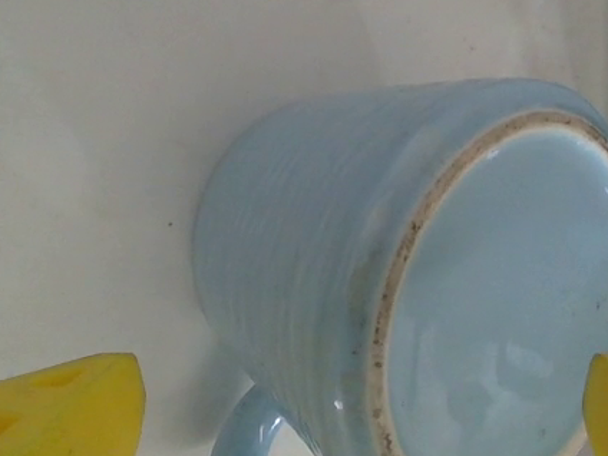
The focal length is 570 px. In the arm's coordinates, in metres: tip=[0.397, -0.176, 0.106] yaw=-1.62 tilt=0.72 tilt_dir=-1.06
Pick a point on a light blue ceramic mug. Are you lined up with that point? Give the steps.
Light blue ceramic mug: at (416, 253)
Where the gripper would land, going straight down: (341, 372)
Gap right in the image ≈ 0.012 m
Gap up in the image ≈ 0.021 m
Image right, in the arm's axes = (cos(yaw), sin(yaw)) = (cos(-1.62), sin(-1.62)) = (-0.049, -0.999)
Image up, in the arm's axes = (-sin(yaw), cos(yaw)) = (0.999, -0.049)
Move = gap right × image right + gap up × image up = 0.012 × (-0.049, -0.999) + 0.021 × (0.999, -0.049) = (0.020, -0.013) m
Target = tip + move = (0.397, -0.176) + (0.020, -0.013) = (0.417, -0.189) m
Length of the move = √(0.020² + (-0.013)²) = 0.024 m
Lined up (within 0.02 m)? 0.024 ≥ 0.02, so no
